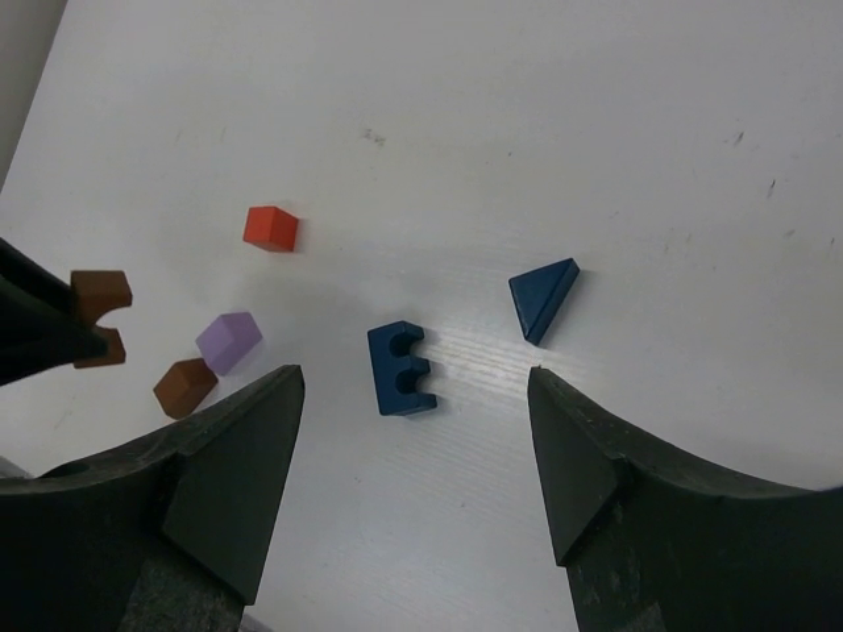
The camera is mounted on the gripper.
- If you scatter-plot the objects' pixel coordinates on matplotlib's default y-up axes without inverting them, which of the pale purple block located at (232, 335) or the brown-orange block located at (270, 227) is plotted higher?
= the pale purple block
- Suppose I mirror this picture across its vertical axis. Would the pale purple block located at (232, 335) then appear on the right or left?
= right
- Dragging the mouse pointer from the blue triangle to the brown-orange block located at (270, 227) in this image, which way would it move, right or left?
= left
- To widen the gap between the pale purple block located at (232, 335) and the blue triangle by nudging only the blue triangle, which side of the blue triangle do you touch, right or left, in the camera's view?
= left
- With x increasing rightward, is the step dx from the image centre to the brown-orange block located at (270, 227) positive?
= no
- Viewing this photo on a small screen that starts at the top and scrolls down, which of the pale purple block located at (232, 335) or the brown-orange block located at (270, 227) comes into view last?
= the pale purple block
